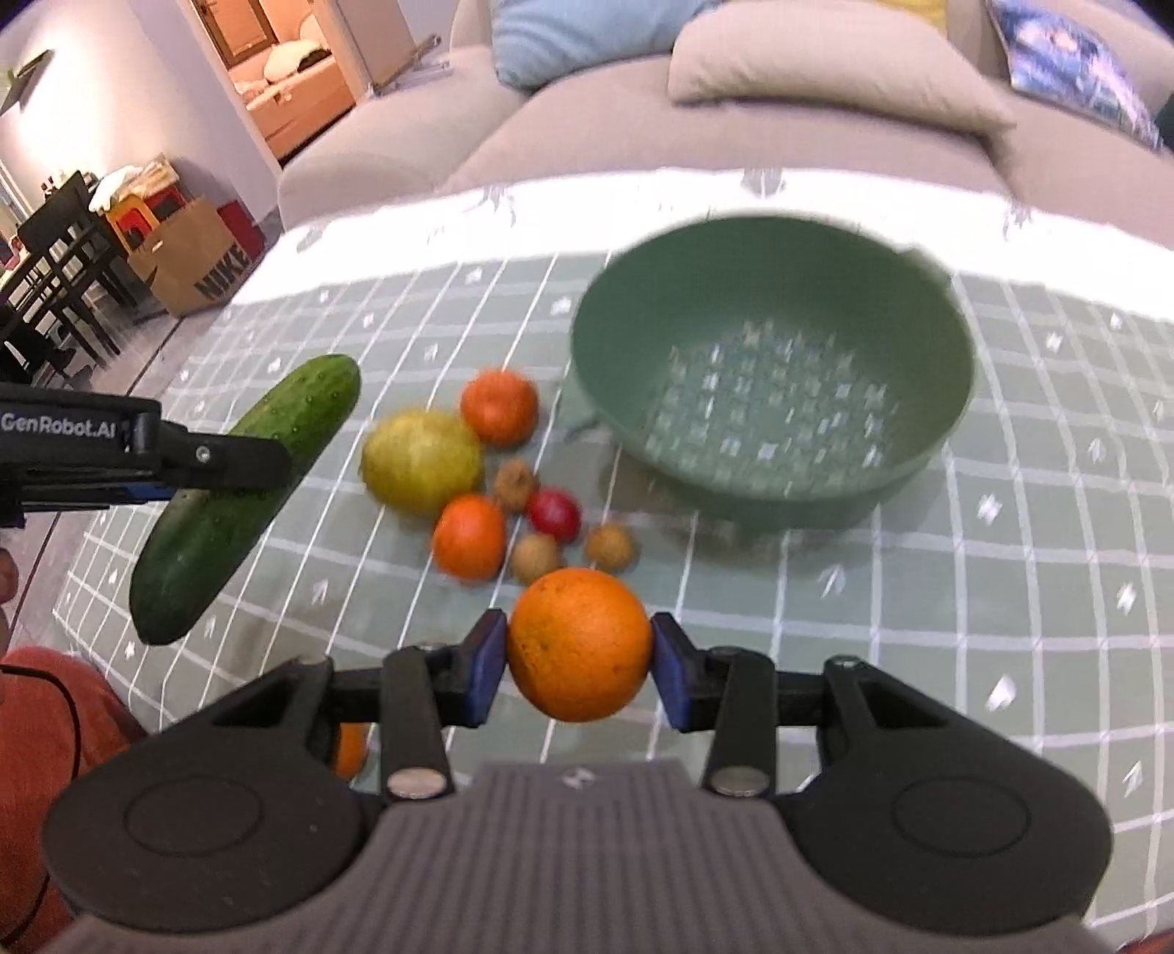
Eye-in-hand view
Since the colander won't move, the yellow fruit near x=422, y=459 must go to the right in the image to meet it.
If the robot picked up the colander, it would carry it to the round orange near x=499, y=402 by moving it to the left in the frame.
